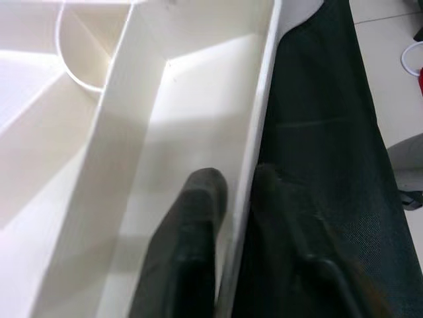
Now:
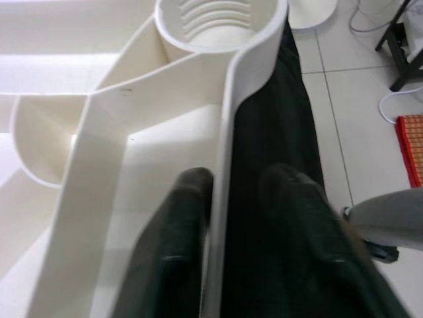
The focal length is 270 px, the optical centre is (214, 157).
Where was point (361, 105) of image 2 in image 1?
[382, 58]
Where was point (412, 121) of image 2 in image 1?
out of view
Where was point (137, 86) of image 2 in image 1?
out of view
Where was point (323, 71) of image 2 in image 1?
hidden
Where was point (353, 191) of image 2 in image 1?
hidden
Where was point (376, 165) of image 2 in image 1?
[397, 120]
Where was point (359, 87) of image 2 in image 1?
[380, 39]
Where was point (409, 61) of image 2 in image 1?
out of view
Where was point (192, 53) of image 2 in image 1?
out of view
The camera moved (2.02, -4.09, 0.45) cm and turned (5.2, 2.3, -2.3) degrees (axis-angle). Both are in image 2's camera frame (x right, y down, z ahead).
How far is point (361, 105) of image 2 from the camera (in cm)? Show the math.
Same point in image 1: (382, 58)
Lens distortion: small
Corrected for the turn = (382, 58) rotated by (-5.2, -2.3, 2.3) degrees = (366, 93)
Parallax in y = 93 - 105 = -12 px
Pixels from centre = 93 - 157 = -64 px
Depth = (focal length * move down - pixels from centre * move ahead) / parallax = (270 * (-4.09) - (-64) * 0.45) / (-12) = (-1104.3 - (-28.8)) / (-12) = -1075.5 / (-12) = 89.6 cm
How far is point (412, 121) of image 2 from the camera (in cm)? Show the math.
Same point in image 1: out of view, so can't triangulate
Depth by eye: about 83.5 cm
